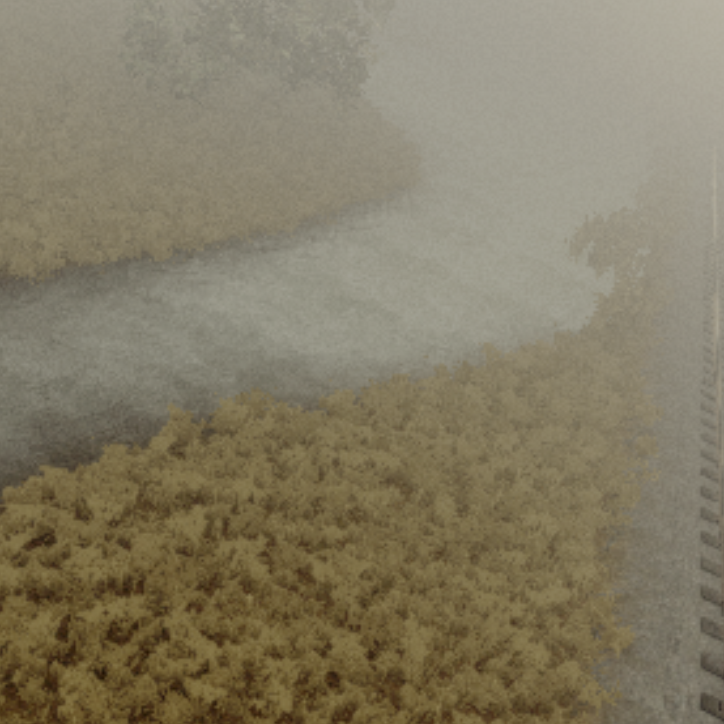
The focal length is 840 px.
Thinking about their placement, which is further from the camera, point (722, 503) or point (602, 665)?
point (722, 503)

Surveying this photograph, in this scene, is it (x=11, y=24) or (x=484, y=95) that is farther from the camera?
(x=484, y=95)

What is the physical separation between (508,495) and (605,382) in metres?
7.70

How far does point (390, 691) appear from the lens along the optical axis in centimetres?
1241

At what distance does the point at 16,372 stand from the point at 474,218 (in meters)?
22.9

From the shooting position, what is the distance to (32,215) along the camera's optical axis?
21.8 metres

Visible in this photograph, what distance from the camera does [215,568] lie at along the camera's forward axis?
13.1 m

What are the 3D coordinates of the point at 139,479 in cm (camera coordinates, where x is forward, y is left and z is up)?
(1460, 383, -206)

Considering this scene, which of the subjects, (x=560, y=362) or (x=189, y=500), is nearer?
(x=189, y=500)

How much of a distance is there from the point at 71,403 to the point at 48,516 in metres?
3.60

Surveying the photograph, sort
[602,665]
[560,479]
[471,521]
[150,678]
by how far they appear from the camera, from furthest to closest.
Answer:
[560,479] > [471,521] > [602,665] > [150,678]

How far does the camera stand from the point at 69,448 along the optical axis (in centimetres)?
1502

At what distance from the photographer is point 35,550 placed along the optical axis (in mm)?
12341

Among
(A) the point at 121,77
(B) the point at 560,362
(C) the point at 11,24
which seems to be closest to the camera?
(B) the point at 560,362

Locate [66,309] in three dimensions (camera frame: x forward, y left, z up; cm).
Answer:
(1907, 659, 114)

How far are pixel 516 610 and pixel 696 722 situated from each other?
3245 millimetres

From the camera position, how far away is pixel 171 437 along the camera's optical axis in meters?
15.2

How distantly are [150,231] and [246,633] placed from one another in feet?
45.4

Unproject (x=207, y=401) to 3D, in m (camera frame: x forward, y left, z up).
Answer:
(17.61, 3.20, -0.85)

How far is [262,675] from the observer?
11981 millimetres

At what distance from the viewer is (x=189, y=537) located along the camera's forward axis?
1334cm
